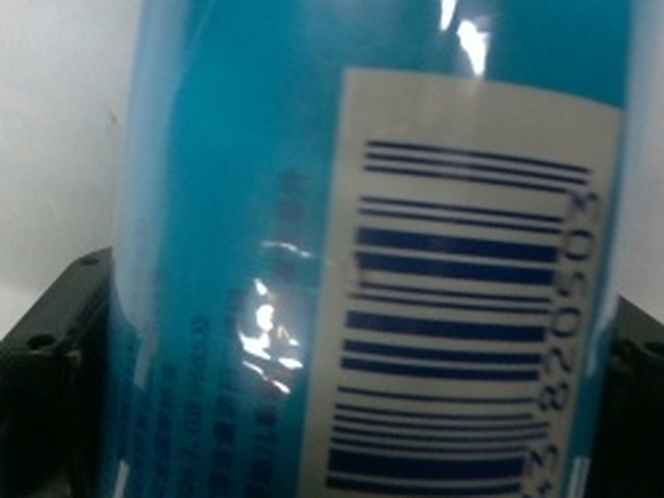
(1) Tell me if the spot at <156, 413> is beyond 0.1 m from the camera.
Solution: no
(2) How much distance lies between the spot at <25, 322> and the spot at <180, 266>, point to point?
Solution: 0.029 m or so.
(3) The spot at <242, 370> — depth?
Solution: That's 0.056 m.
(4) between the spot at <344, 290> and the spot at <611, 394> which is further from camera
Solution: The spot at <611, 394> is deeper.
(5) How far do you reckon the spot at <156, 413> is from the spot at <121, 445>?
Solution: Around 0.009 m, point to point.
